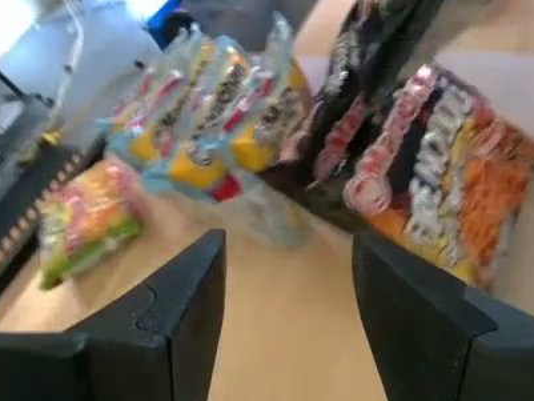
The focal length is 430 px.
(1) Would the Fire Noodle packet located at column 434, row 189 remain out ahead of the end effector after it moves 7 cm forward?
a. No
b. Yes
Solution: b
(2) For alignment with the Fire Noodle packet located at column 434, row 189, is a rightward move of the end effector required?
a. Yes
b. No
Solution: a
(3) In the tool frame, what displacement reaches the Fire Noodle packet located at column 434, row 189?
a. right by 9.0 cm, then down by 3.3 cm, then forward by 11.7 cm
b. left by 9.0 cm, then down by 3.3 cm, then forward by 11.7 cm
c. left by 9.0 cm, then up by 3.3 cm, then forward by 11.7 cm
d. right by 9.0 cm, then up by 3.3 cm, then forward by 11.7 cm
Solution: a
